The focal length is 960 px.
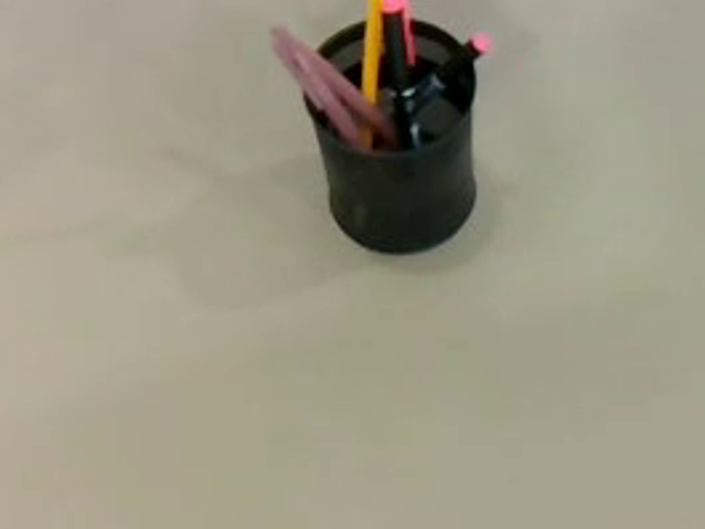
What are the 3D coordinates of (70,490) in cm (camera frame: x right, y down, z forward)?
(-15.0, 11.5, 48.2)

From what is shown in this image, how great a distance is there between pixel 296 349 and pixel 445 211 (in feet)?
0.347

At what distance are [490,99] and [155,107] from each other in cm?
20.5

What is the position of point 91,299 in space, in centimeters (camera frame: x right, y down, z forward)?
(-14.7, 1.8, 53.2)

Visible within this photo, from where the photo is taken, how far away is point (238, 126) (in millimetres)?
574

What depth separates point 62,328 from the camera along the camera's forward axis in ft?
1.726

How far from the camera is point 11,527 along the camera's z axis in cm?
47.7

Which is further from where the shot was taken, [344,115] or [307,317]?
[307,317]

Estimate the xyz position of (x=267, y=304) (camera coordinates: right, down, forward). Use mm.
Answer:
(-46, 21, 518)

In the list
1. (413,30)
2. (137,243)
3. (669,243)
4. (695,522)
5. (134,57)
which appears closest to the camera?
(695,522)

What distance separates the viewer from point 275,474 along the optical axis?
0.475 m

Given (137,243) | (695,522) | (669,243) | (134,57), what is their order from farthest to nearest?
(134,57) > (137,243) > (669,243) > (695,522)

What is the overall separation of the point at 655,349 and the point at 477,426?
0.335ft

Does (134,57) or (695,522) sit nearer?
(695,522)

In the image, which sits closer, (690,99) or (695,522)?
(695,522)

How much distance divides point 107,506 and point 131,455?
0.095 feet

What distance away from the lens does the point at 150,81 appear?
1.960 feet

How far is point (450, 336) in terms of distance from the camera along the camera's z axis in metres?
0.498

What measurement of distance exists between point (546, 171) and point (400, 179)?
115mm

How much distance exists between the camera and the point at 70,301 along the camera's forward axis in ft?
1.749

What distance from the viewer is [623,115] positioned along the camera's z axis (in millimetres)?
549

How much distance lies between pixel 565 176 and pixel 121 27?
30.9 centimetres

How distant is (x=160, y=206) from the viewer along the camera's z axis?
554 mm
